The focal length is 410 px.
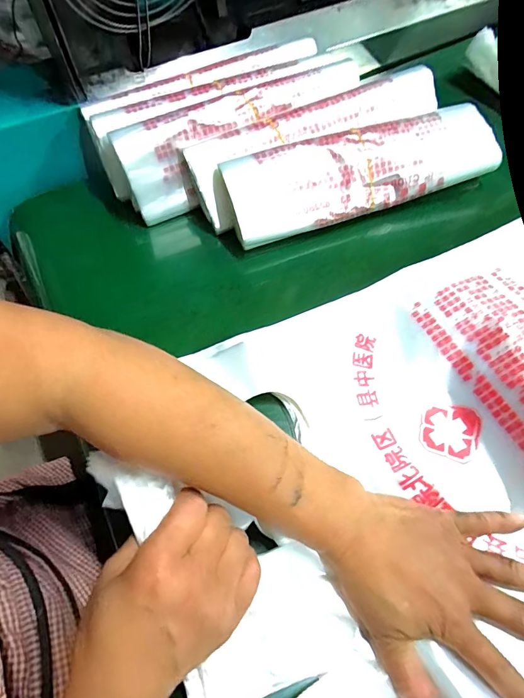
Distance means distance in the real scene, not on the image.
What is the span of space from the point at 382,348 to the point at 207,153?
276 millimetres

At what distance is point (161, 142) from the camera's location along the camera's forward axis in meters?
0.436

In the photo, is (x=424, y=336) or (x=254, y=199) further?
(x=254, y=199)

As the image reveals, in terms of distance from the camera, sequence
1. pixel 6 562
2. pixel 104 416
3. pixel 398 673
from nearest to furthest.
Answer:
1. pixel 104 416
2. pixel 398 673
3. pixel 6 562

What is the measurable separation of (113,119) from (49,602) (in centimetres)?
46.0

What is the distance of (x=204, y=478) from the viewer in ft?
0.780

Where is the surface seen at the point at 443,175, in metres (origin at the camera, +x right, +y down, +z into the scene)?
(0.197, -0.189, 0.444)

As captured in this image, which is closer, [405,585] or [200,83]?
[405,585]

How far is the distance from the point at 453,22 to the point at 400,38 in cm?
9.8

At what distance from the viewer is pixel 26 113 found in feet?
1.497

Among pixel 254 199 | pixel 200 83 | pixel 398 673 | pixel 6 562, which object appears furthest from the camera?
pixel 200 83

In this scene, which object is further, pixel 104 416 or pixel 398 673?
pixel 398 673

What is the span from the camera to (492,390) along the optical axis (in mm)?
323

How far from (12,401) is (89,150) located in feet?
1.339

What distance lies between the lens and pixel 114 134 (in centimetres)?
42.5

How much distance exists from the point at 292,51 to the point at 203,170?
21.1cm

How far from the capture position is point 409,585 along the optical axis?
251 millimetres

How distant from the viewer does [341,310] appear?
38.6 centimetres

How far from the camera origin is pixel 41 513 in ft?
1.343

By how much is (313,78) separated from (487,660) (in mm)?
557

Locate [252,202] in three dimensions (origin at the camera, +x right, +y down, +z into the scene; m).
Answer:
(-0.010, -0.152, 0.421)

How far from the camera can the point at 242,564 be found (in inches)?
9.78

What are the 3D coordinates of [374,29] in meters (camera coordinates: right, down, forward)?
(0.157, -0.448, 0.570)
